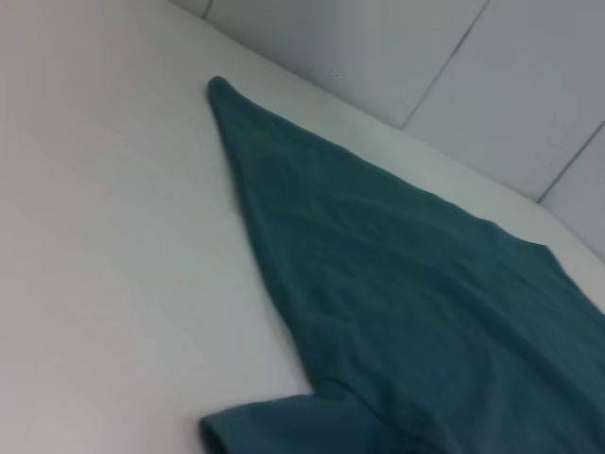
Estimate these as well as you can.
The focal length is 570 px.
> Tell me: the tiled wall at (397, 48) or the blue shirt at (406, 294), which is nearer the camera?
the blue shirt
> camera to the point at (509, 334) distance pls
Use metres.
about 0.451 m
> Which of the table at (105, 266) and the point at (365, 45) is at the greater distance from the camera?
the point at (365, 45)
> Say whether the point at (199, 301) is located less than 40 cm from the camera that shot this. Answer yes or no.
yes
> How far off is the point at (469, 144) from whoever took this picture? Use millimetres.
about 1112 mm
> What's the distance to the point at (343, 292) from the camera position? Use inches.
about 14.4 in
